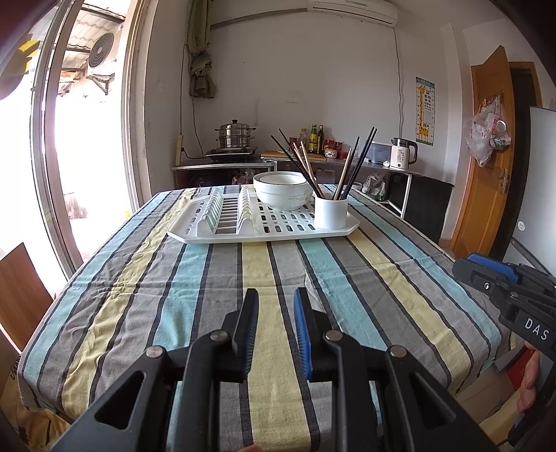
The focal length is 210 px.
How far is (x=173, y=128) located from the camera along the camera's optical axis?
4.132 feet

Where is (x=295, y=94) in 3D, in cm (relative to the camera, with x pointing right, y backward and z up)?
(17.9, -149.7, 121.6)

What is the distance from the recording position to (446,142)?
4.869ft

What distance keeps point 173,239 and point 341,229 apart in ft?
1.091

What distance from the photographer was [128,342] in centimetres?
17.5

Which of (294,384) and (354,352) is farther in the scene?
(294,384)

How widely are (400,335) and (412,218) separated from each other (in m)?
1.913

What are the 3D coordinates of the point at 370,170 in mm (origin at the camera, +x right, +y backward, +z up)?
(790, -1575, 561)

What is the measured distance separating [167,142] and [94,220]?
41.32 inches

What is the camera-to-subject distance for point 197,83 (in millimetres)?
1366

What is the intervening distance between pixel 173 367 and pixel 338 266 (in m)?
0.294

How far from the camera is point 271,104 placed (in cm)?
155.2

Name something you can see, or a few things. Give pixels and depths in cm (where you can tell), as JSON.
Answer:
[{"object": "sliding glass door", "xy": [70, 156]}, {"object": "striped tablecloth", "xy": [222, 278], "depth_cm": 29.1}, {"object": "white cup", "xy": [331, 213], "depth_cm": 40.0}, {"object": "wooden door", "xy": [482, 200]}, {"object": "steamer pot", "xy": [235, 136], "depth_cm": 140.4}, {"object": "kettle", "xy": [401, 156], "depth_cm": 124.3}]

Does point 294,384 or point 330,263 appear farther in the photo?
point 330,263

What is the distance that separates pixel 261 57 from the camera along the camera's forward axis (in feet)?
4.410

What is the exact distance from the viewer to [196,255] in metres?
0.343

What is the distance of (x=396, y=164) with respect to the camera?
1289 millimetres

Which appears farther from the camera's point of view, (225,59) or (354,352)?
(225,59)
